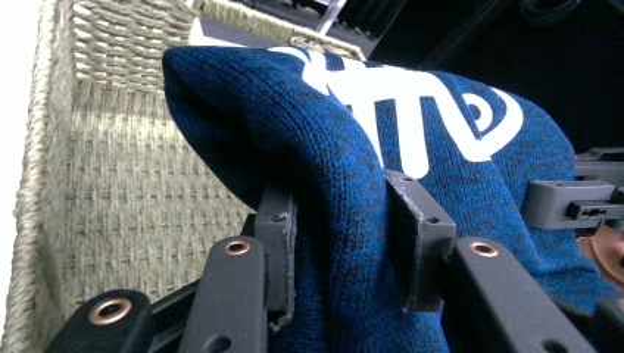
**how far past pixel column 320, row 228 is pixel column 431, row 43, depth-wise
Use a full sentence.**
The difference in camera distance, pixel column 431, row 43 minus pixel column 320, row 228, is 61.6 in.

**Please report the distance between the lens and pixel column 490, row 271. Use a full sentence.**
The z-distance from the camera to pixel column 490, row 271 is 2.4 in.

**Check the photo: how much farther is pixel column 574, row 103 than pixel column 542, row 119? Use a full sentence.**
The depth offset of pixel column 574, row 103 relative to pixel column 542, row 119 is 47.0 in.

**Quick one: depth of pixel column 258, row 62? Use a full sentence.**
Pixel column 258, row 62 sits 3.7 in from the camera.

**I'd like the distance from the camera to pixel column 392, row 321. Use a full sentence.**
As far as I can tell, pixel column 392, row 321 is 3.2 in from the camera.

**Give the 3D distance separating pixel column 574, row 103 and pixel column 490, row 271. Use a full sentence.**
The 3D distance between pixel column 574, row 103 and pixel column 490, row 271 comes to 68.3 in.

